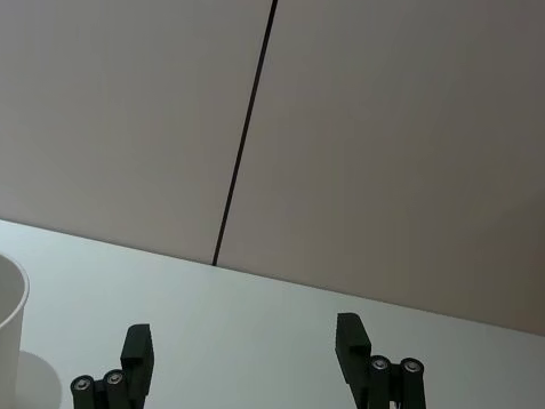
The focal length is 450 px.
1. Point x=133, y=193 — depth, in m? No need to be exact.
0.52 m
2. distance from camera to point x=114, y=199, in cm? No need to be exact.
52 cm
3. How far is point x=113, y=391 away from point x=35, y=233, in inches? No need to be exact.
17 in
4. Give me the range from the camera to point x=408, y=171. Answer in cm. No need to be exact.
52 cm
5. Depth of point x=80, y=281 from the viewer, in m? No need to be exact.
0.48 m
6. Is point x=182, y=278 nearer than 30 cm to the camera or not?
no
